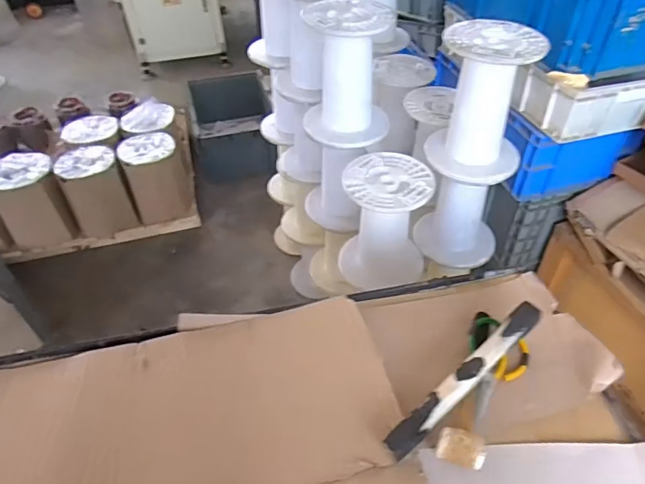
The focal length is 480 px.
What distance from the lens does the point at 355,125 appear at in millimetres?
1167

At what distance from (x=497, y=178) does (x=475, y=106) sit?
0.173 m

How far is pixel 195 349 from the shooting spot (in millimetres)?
804

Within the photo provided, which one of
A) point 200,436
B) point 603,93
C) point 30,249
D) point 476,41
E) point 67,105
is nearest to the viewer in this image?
point 200,436

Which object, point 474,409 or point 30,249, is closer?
point 474,409

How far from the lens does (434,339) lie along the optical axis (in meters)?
0.832

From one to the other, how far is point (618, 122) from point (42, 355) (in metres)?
1.352

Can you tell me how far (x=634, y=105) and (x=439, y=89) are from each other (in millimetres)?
507

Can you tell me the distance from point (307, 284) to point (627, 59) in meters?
1.300

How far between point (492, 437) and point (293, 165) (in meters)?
1.069

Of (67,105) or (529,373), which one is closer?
(529,373)

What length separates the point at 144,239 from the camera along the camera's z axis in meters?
2.154

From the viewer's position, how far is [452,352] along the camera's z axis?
0.824 m

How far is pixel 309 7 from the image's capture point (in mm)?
1073

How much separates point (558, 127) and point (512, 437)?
0.811 meters

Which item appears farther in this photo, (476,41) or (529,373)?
(476,41)

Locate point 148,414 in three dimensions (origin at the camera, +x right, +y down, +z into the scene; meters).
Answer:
(-0.252, 0.251, 0.739)

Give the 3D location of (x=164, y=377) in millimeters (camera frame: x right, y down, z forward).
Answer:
(-241, 208, 774)

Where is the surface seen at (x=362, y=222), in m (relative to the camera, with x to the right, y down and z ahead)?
(0.101, -0.049, 1.165)

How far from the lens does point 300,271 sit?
1.913 metres

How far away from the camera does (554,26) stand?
1.072 meters

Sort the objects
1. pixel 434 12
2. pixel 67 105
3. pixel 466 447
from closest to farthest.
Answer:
pixel 466 447
pixel 434 12
pixel 67 105

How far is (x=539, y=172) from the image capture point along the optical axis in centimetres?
131.7
